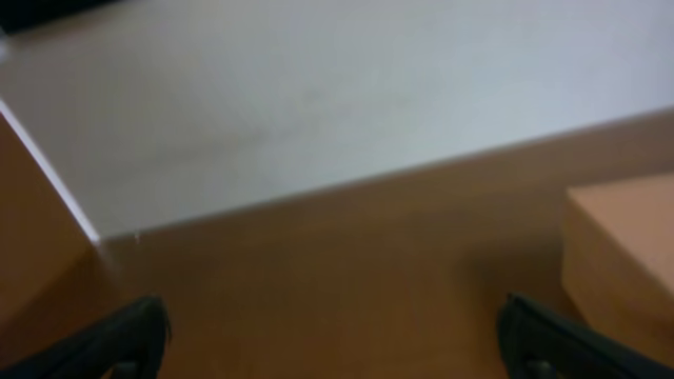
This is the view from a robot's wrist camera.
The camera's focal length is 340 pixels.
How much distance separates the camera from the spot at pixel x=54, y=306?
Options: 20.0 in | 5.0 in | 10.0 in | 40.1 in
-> 20.0 in
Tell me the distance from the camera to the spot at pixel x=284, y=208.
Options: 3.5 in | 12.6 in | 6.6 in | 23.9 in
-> 23.9 in
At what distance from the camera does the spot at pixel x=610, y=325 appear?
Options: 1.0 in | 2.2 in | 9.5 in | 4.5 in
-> 9.5 in
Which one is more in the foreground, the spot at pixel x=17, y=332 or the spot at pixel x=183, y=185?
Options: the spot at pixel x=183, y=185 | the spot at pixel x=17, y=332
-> the spot at pixel x=17, y=332
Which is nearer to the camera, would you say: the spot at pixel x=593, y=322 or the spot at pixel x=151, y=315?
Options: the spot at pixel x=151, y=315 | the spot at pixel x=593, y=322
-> the spot at pixel x=151, y=315
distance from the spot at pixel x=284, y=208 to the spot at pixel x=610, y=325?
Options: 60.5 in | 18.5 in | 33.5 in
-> 18.5 in
